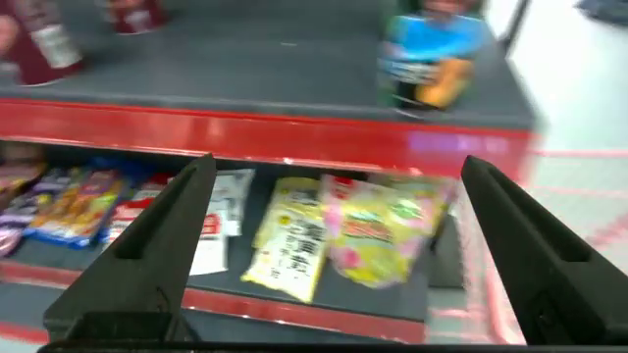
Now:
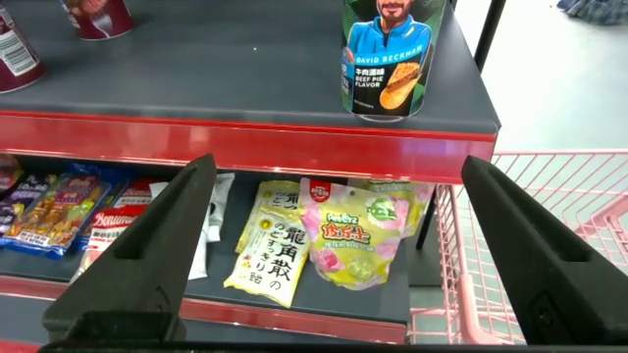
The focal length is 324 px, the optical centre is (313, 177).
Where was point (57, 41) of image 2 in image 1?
[92, 36]
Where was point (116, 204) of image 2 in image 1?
[137, 197]
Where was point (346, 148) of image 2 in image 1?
[384, 142]
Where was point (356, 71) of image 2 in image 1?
[396, 65]
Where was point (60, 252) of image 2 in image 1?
[81, 243]
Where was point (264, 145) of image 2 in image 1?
[302, 138]
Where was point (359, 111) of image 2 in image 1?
[398, 105]
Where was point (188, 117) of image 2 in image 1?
[228, 109]
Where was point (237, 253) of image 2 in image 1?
[254, 248]
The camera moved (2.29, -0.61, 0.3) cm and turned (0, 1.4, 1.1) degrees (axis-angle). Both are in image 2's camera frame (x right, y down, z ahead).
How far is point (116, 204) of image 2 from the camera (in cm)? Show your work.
Same point in image 1: (137, 197)
Lens distortion: small
Without the rotation = (137, 197) rotated by (0, -1.4, -1.1) degrees = (127, 201)
Shift in x = 127 - 116 = 11 px
Pixels from centre = 127 - 313 = -186 px
Depth = (focal length * move right - pixels from centre * move ahead) / shift = (324 * 2.29 - (-186) * 0.3) / 11 = (741.96 - (-55.8)) / 11 = 797.76 / 11 = 72.5 cm
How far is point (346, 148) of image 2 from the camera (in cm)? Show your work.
Same point in image 1: (384, 142)
Lens distortion: small
Without the rotation = (384, 142) rotated by (0, -1.4, -1.1) degrees = (375, 141)
Shift in x = 375 - 346 = 29 px
Pixels from centre = 375 - 313 = 62 px
Depth = (focal length * move right - pixels from centre * move ahead) / shift = (324 * 2.29 - 62 * 0.3) / 29 = (741.96 - 18.6) / 29 = 723.36 / 29 = 24.9 cm
